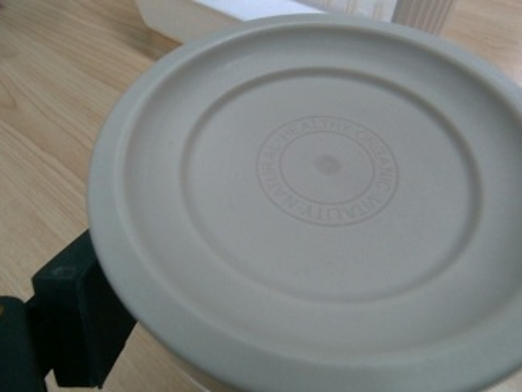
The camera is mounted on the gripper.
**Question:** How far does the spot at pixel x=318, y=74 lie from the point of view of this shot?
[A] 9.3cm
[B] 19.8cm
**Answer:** [A]

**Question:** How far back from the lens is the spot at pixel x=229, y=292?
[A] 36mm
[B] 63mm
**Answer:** [B]

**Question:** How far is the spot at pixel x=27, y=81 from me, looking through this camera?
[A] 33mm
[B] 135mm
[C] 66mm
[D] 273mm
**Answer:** [D]

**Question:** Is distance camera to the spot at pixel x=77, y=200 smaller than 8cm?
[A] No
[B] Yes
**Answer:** [A]

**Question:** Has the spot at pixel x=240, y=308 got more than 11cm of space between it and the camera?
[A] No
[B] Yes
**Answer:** [A]

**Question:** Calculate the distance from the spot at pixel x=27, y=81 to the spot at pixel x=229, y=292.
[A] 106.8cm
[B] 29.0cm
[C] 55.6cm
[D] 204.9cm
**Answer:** [B]

